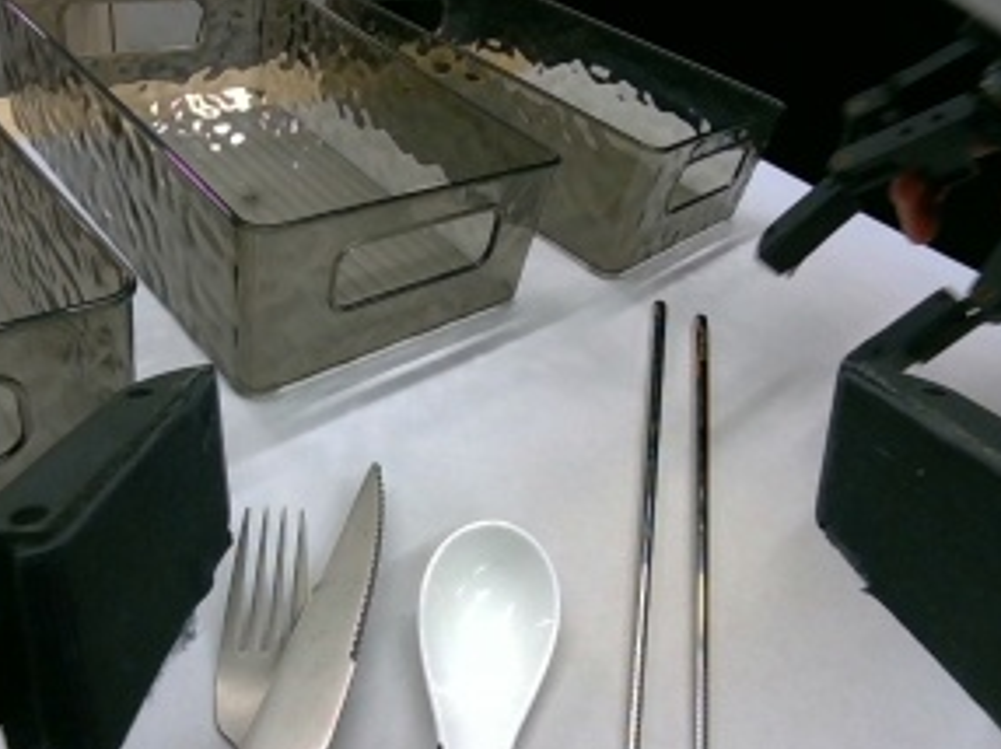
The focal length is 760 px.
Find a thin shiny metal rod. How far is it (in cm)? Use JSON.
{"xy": [659, 306], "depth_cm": 38.9}
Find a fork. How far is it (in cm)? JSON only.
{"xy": [260, 610], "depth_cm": 22.3}
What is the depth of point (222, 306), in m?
0.271
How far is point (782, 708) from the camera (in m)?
0.234
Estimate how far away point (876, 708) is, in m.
0.241
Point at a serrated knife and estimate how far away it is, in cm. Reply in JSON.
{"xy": [288, 740], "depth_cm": 19.5}
